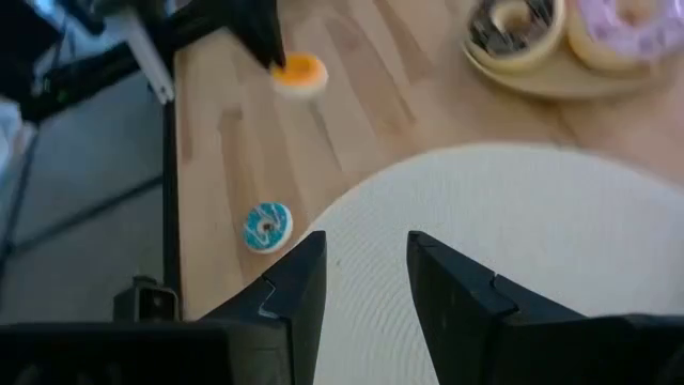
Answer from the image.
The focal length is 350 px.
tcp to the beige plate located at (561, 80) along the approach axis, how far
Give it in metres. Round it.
0.22 m
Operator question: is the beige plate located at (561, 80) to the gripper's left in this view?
No
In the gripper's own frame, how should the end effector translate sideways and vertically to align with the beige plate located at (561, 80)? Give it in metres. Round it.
0.18 m to the right, then 0.04 m up
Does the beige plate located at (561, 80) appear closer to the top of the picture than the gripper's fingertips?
Yes
